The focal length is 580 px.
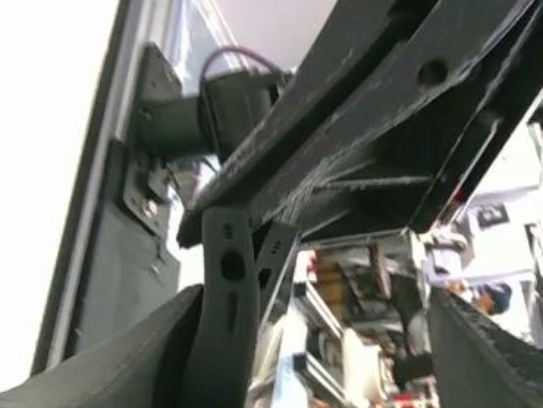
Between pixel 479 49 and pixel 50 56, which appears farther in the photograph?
pixel 50 56

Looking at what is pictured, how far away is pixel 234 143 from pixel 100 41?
0.493ft

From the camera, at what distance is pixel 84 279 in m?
0.453

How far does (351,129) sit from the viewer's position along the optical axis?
0.156 meters

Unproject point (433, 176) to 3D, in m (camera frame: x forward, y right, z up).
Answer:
(0.187, 0.054, 0.009)

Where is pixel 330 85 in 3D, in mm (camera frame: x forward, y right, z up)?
(162, 17, 33)

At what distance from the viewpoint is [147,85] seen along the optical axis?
1.913 ft

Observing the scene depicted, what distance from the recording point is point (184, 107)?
1.801ft

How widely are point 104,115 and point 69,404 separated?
47.0 centimetres

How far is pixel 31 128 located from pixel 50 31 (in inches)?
3.51

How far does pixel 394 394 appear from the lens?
1.170 meters

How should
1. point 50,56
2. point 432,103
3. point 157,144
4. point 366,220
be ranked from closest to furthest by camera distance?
point 432,103 → point 366,220 → point 50,56 → point 157,144

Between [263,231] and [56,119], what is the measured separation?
1.125 feet

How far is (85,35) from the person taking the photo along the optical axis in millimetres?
512

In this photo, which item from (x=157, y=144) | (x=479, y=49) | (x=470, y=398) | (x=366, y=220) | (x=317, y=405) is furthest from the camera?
(x=317, y=405)

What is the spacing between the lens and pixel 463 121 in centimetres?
17.4

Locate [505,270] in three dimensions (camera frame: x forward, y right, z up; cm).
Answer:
(425.1, 179.5, -51.0)

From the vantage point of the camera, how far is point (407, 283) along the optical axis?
13.390 feet

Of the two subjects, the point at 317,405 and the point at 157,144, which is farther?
the point at 317,405

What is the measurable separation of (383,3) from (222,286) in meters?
0.091

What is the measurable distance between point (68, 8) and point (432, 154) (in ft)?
1.324

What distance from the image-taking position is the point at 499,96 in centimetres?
17.4

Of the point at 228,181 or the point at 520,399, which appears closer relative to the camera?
the point at 520,399
